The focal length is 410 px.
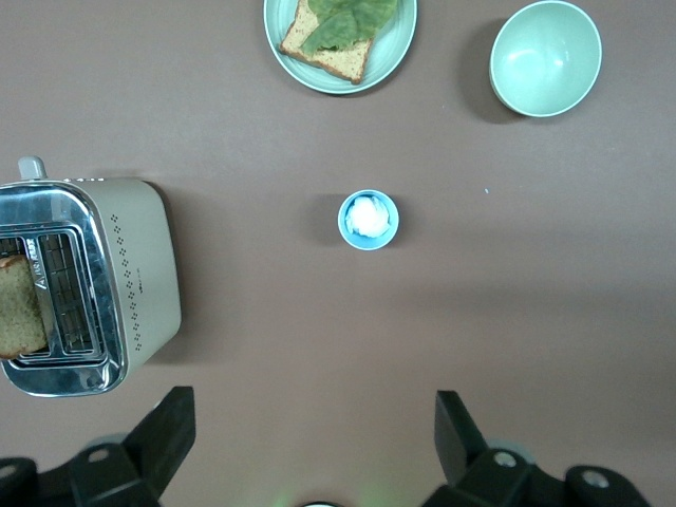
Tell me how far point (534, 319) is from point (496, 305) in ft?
0.21

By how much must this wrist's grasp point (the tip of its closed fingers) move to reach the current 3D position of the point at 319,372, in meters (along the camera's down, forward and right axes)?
(0.120, 0.488, -0.024)

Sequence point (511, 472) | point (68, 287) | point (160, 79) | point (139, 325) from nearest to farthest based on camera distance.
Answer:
1. point (511, 472)
2. point (68, 287)
3. point (139, 325)
4. point (160, 79)

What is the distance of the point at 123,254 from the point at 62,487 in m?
0.43

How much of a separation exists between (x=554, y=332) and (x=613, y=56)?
395mm

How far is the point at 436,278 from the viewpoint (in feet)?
2.02

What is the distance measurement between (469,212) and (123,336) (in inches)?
19.05

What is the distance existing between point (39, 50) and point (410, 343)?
2.240ft

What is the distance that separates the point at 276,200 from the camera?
60.1 cm

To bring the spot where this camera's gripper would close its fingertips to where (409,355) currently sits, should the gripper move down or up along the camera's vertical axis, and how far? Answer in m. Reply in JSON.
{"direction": "down", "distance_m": 0.090}

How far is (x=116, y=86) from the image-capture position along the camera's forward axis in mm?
576

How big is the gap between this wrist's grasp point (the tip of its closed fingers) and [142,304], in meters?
0.42

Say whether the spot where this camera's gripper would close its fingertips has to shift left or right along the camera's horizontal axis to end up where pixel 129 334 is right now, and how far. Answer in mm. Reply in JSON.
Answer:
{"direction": "left", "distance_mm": 243}

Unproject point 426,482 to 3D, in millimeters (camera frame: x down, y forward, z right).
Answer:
(377, 683, 143)

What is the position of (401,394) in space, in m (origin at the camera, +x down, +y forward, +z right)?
(0.218, 0.654, 0.097)

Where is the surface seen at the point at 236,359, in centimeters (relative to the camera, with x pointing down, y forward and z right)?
(16.2, 65.3, -16.8)

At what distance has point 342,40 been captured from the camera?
0.53 metres

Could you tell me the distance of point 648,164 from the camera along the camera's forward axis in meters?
0.57

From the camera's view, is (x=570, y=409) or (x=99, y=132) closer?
(x=99, y=132)

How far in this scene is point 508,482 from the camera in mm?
97

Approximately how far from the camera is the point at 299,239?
0.61 metres

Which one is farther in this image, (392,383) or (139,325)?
(392,383)

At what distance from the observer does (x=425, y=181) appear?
58.9 centimetres

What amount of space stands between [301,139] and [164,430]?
0.51m

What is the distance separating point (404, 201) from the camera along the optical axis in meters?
0.59

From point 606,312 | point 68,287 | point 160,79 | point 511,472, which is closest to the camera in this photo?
point 511,472

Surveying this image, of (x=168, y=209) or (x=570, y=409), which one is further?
(x=570, y=409)
